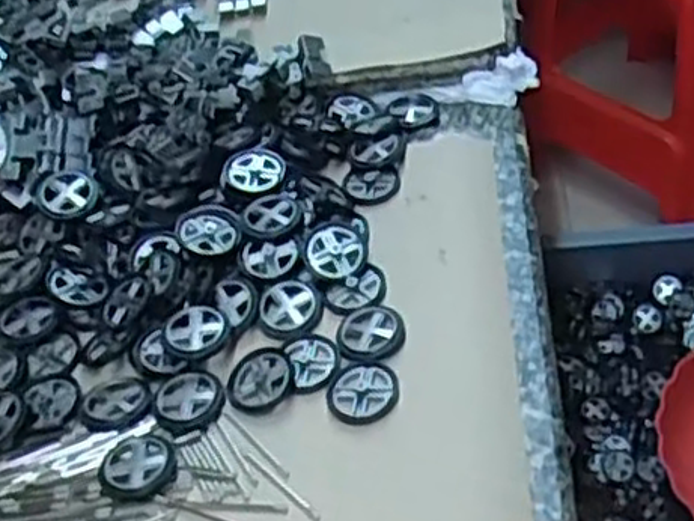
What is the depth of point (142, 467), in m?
0.381
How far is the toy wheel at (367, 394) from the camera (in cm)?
40.2
